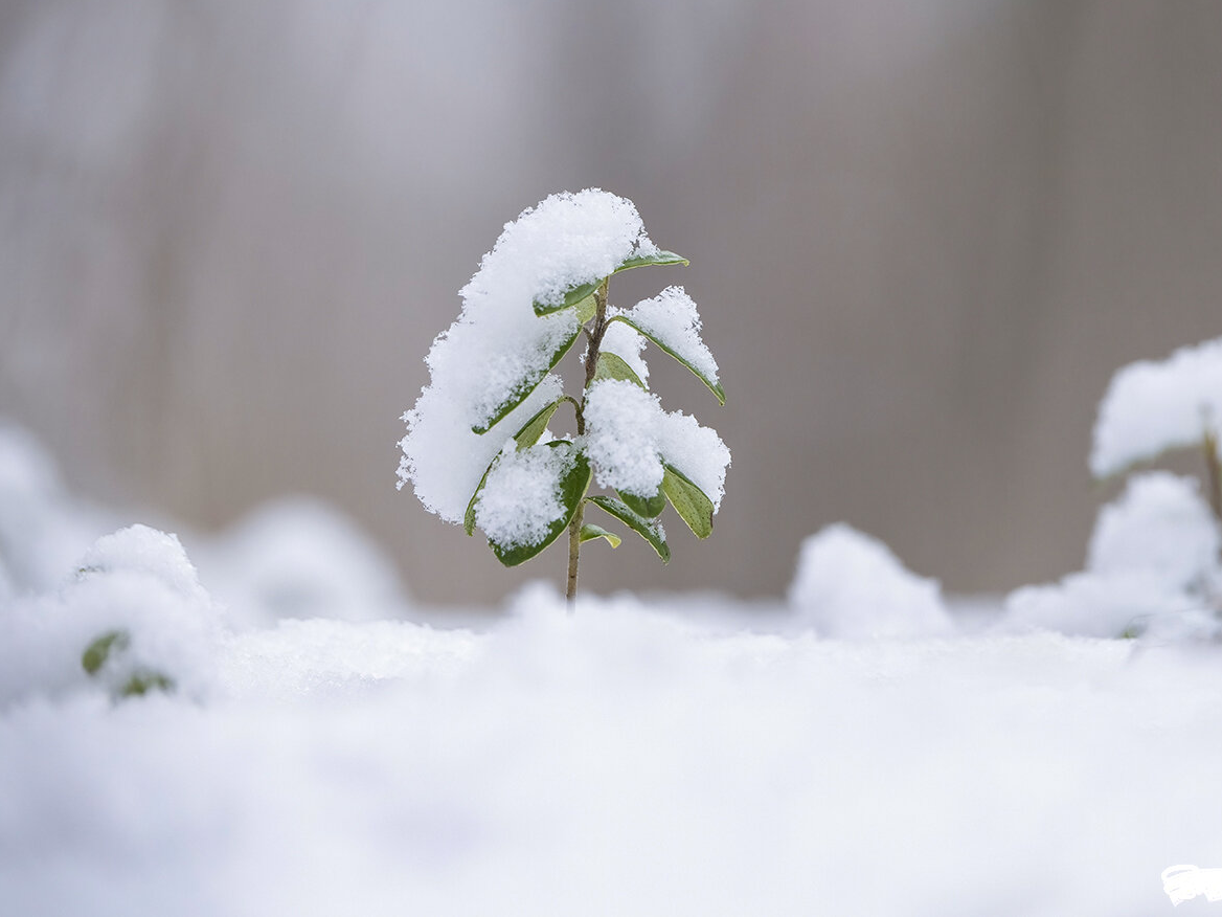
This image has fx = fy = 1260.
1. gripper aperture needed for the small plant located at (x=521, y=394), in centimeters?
approx. 7 centimeters
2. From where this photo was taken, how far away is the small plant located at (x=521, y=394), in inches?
approx. 11 inches
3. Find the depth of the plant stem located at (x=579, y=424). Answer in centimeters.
approx. 31 centimeters
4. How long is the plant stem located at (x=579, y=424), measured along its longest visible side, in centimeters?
approx. 8 centimeters
